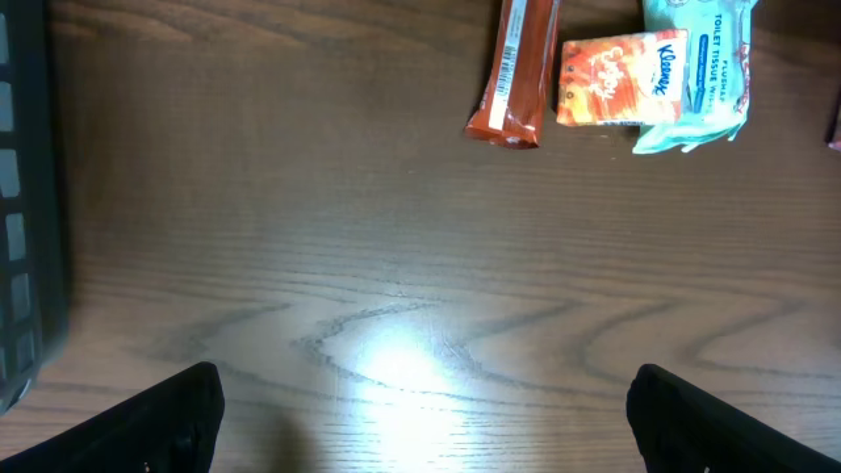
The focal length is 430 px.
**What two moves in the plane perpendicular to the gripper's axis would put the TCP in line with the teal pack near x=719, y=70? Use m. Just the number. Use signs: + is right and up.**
[0.182, 0.050]

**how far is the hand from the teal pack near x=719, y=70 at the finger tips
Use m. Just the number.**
0.281

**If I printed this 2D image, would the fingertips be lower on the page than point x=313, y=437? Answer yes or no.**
No.

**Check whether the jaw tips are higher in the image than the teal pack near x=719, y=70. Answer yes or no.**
No.

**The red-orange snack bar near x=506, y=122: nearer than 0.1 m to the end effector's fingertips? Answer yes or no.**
No.

